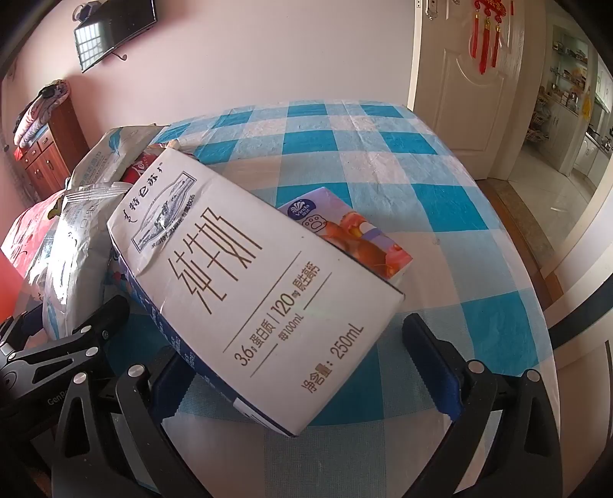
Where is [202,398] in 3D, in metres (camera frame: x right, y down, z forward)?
(-0.054, 0.073, 0.094)

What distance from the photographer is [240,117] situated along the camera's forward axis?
0.30 m

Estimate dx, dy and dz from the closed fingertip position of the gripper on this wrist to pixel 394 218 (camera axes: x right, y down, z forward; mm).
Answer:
(60, -61, 30)

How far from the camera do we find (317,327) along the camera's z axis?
0.203 feet

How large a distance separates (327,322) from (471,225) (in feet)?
0.52

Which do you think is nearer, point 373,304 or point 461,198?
point 373,304

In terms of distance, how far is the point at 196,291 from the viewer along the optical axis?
69mm

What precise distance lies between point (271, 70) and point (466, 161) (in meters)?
1.19

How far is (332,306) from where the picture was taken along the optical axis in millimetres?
63

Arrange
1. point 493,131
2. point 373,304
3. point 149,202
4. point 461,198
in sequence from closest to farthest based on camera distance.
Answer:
point 373,304
point 149,202
point 461,198
point 493,131

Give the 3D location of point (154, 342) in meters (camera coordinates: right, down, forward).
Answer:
(-0.092, 0.053, 0.112)

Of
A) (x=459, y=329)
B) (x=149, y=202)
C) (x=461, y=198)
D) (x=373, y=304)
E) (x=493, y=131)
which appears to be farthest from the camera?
(x=493, y=131)

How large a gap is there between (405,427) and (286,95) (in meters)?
1.43

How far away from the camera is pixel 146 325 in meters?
0.12

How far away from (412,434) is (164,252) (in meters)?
0.13

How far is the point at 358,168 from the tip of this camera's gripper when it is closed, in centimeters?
13.9

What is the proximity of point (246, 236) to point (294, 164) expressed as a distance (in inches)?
6.10

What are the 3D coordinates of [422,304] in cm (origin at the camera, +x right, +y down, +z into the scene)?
(6.4, 2.9, 11.9)

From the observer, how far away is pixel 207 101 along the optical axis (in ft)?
3.61

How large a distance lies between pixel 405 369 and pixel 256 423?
0.08 metres

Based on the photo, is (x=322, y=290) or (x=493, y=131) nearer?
(x=322, y=290)

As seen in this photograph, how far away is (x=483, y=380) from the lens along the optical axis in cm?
5.5

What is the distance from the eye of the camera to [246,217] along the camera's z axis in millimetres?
75

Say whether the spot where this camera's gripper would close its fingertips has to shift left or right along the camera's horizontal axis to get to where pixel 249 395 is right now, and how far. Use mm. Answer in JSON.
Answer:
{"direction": "left", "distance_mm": 18}

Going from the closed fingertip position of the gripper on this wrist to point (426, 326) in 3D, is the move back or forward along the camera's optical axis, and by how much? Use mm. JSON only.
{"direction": "back", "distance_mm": 35}

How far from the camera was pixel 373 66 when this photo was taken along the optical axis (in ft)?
3.09

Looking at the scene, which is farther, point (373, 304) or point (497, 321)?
point (497, 321)
